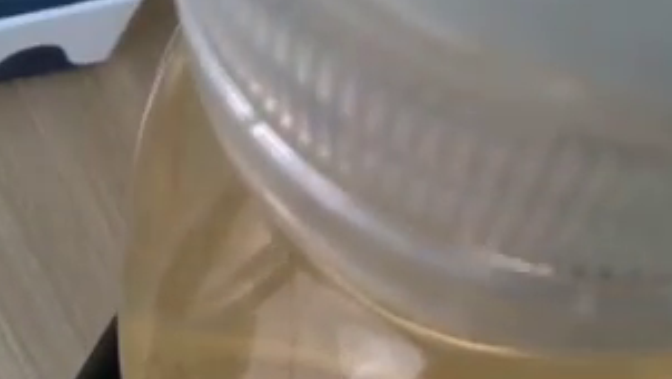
Between pixel <101, 96> and pixel <10, 297>, the one that lies farther from the camera is pixel <101, 96>.
Relative to the camera, pixel <72, 172> sits at a depth of 391 millimeters.
In this image, the depth of pixel <76, 39> is roughly 388 millimeters.
The distance between the lens and pixel <90, 123> is 411 millimeters.
The range from the camera to pixel <47, 228> is 369 millimeters.
